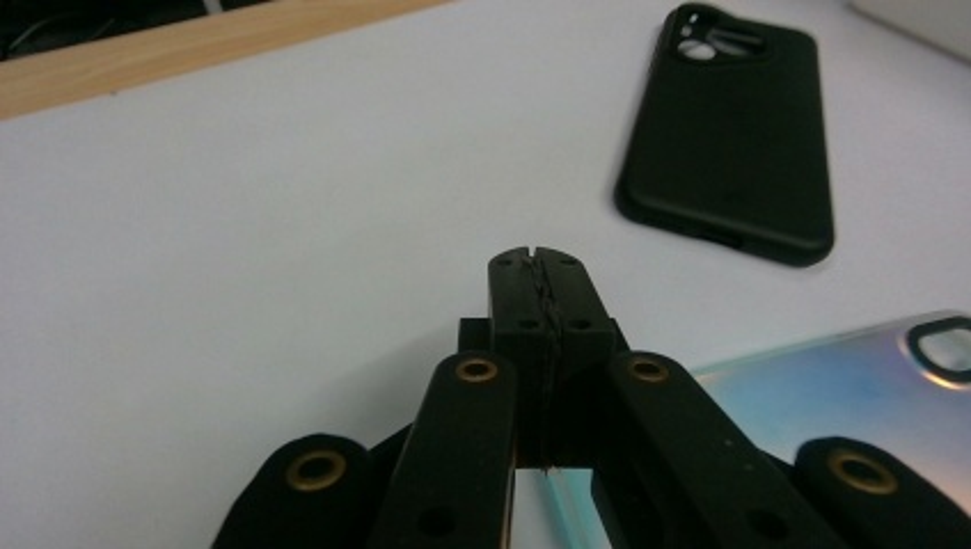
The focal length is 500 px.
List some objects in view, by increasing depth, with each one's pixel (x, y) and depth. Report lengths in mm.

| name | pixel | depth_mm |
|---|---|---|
| iridescent phone case | [901, 387] | 147 |
| black phone case | [727, 145] | 198 |

